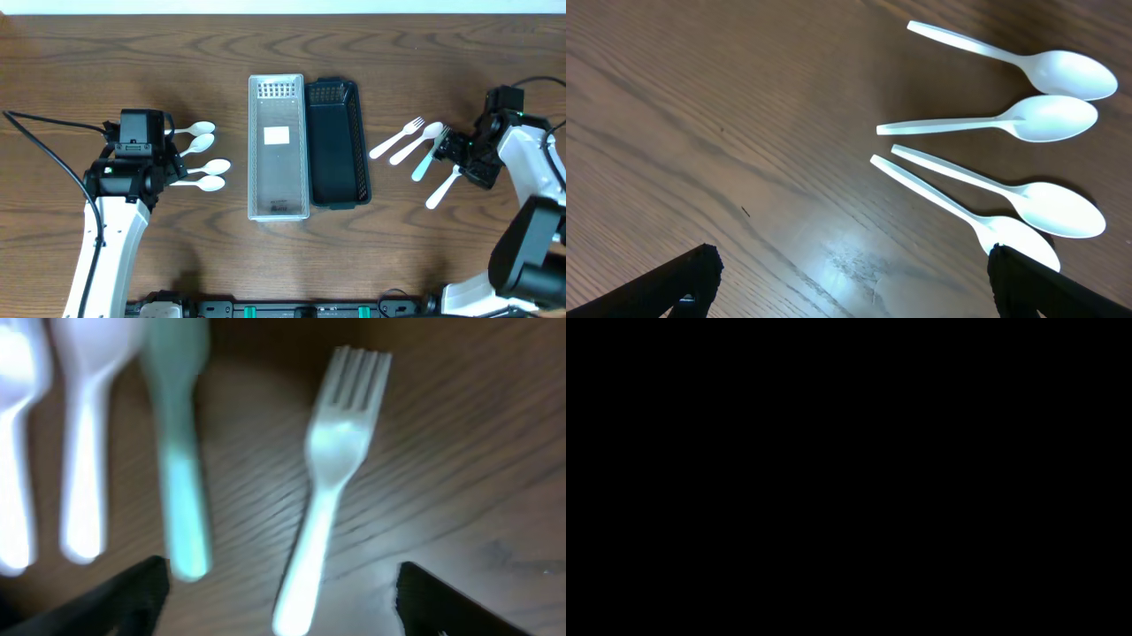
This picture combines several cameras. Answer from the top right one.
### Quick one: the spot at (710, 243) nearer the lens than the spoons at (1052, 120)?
No.

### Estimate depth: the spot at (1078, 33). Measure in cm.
Approximately 23.2 cm.

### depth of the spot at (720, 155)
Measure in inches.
Approximately 11.5 in.

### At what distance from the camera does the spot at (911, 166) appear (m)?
Approximately 0.253 m.

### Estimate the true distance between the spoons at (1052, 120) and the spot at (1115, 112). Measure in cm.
Approximately 4.9 cm.

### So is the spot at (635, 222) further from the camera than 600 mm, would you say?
No.

